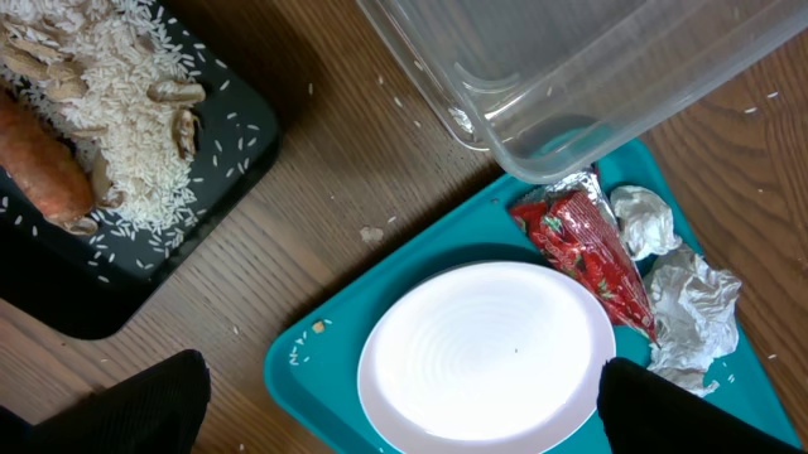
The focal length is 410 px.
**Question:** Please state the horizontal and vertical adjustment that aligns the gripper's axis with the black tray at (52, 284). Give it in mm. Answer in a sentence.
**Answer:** The alignment correction needed for the black tray at (52, 284) in gripper coordinates is 218 mm left and 69 mm down.

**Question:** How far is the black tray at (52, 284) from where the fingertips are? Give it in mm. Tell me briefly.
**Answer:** 267 mm in a straight line.

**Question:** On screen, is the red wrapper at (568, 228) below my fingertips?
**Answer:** No.

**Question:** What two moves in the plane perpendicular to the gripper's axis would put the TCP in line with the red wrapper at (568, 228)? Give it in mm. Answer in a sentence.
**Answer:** In the end effector's frame, pointing the fingers straight at the red wrapper at (568, 228) calls for a shift of 99 mm right and 37 mm down.

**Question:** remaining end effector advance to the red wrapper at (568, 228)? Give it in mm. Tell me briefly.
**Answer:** Approx. 151 mm.

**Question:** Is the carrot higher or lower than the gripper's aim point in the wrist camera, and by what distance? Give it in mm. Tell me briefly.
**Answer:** 10 mm up in the wrist view.

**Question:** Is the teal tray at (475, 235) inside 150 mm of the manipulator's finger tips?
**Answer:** no

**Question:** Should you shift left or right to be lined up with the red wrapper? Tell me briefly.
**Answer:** The red wrapper? right.

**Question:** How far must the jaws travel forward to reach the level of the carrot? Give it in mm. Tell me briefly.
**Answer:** 133 mm forward.

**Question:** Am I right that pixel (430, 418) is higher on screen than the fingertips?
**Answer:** No.

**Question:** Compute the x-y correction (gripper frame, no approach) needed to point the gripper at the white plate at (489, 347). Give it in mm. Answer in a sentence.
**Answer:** Move the gripper 62 mm right and 141 mm down.

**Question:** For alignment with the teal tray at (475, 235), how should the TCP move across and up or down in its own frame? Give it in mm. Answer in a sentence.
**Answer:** To center the teal tray at (475, 235) on the tool axis, the gripper moves 47 mm right and 53 mm down.

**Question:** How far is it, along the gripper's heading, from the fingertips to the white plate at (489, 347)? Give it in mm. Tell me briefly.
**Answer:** Approx. 162 mm.

